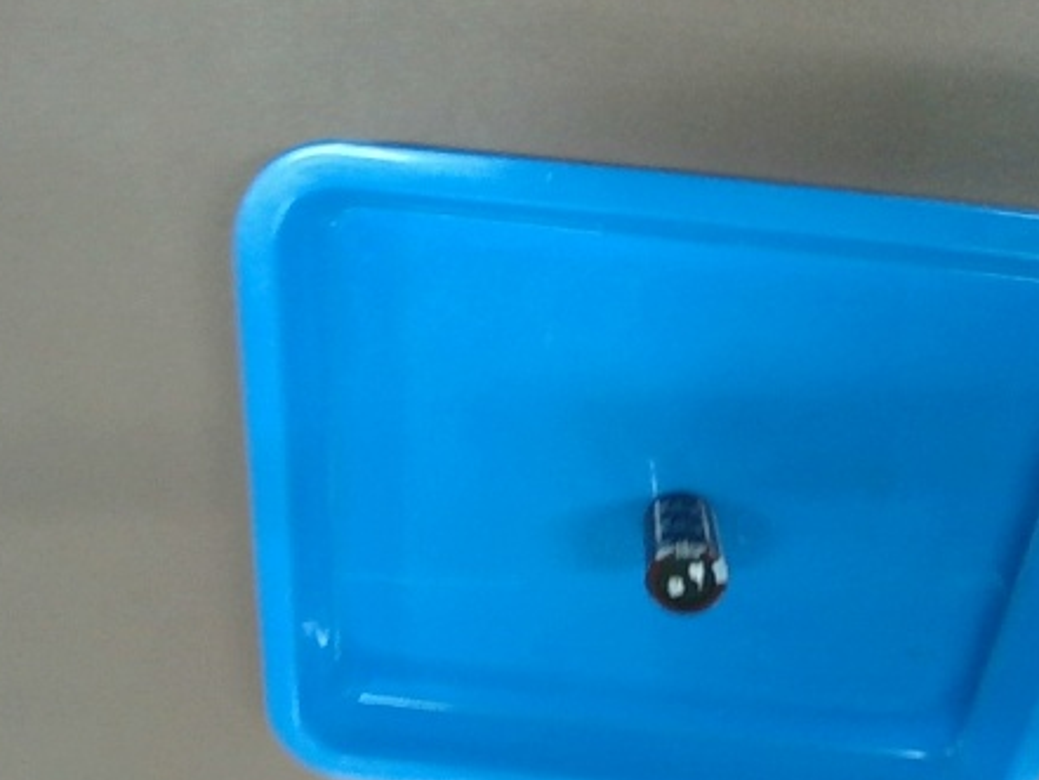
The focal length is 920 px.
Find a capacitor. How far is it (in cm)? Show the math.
Position in the image: (686, 562)
Edge pixels: (647, 554), (720, 550)
Size in the image = √((720 - 647)² + (554 - 550)²) = 73 px
Real size ≈ 2.6 cm
Distance from the camera = focal length · real size / size in the image = 920 · 2.6 / 73 = 32.8 cm
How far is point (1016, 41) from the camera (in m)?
0.296
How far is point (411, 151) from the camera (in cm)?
29.2
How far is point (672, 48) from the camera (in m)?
0.300
